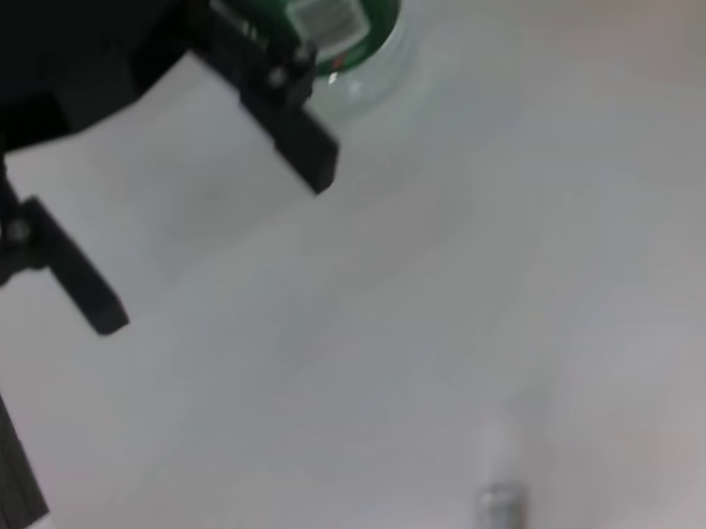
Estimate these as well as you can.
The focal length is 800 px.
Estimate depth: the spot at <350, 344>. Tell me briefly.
About 276 millimetres from the camera.
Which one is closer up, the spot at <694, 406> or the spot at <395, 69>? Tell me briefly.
the spot at <694, 406>
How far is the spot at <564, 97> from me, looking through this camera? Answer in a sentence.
It's 287 millimetres away.
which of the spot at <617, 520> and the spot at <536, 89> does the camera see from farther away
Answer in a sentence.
The spot at <536, 89> is the more distant one.
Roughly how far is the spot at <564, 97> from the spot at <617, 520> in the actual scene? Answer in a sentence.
They're about 143 millimetres apart.
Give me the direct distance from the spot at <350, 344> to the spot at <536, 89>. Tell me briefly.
Roughly 114 millimetres in a straight line.
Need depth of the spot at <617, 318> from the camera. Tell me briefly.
About 256 millimetres from the camera.
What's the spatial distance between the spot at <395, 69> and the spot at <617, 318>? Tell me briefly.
Around 126 millimetres.
